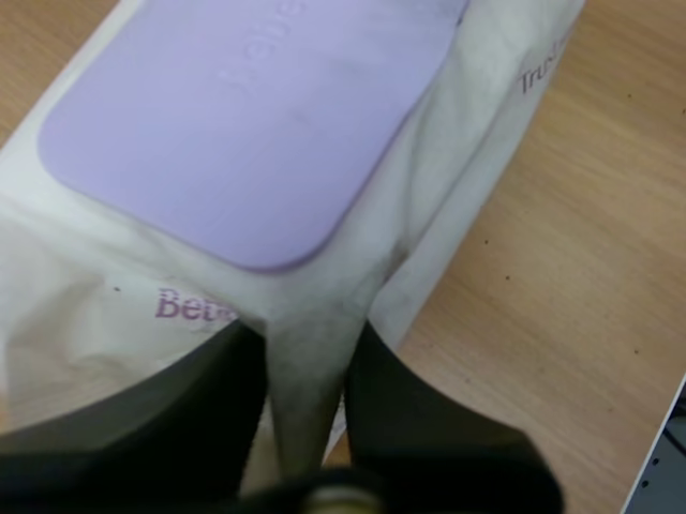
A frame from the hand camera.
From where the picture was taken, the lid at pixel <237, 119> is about 8.2 cm away.
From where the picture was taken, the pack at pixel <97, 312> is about 10.6 cm away.
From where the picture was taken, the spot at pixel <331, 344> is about 9.7 cm away.
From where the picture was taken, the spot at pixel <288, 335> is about 9.3 cm away.
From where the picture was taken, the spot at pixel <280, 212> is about 7.9 cm away.
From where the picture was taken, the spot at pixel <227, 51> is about 8.7 cm away.
